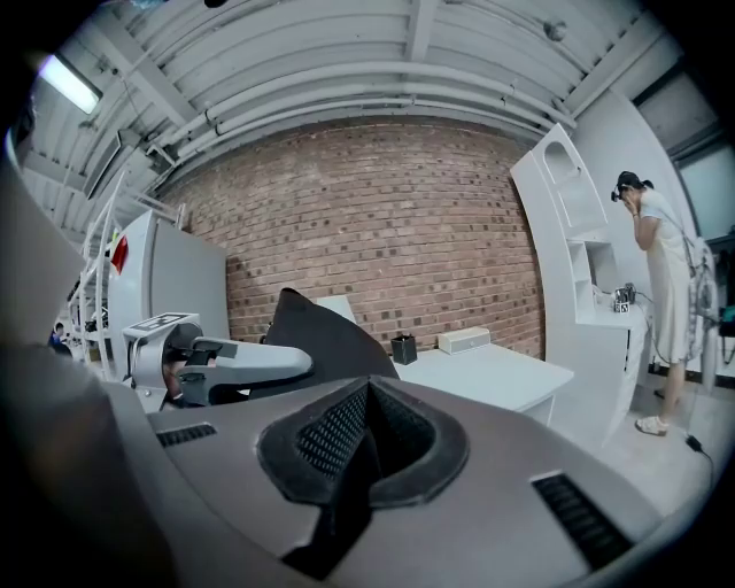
The point at x=434, y=191 has a depth from the camera of 100.4 cm.
The real-world distance between the point at x=296, y=163 and the point at x=434, y=191 is approximately 98.1 cm.
Along the camera's viewing axis, the point at x=338, y=176 is 101.2 cm out.
The point at x=262, y=268 is at a depth of 98.5 cm.
